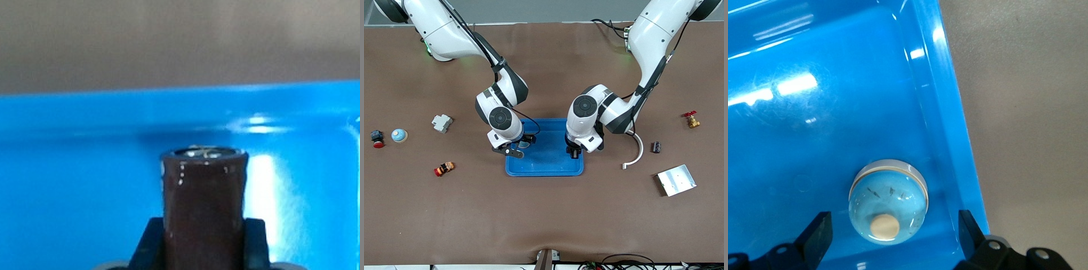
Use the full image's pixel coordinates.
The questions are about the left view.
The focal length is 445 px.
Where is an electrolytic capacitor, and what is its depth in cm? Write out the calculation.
Position in the image: (203, 202)
Edge pixels: (165, 248), (243, 251)
Size in pixels = √((243 − 165)² + (251 − 248)²) = 78 px
Real size ≈ 2.4 cm
Distance = focal length × real size / size in pixels = 445 × 2.4 / 78 = 13.7 cm
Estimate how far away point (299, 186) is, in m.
0.215
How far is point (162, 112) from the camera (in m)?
0.175
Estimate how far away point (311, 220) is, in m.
0.218
